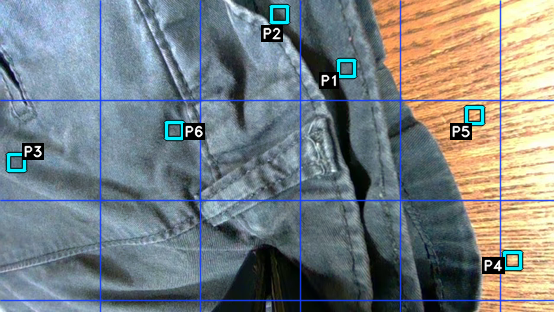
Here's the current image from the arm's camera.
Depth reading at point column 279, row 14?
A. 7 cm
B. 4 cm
A.
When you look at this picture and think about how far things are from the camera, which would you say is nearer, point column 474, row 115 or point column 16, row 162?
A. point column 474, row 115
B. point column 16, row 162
A.
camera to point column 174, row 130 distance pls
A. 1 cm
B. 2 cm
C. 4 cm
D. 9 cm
D.
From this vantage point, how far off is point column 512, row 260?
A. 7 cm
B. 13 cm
A.
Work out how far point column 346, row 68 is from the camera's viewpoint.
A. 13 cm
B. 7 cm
B.
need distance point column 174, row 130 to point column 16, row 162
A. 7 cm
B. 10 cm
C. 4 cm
B.
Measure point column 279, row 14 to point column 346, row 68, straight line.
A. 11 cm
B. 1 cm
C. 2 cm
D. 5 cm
C.
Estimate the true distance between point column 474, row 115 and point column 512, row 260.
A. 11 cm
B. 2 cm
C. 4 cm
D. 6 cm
C.
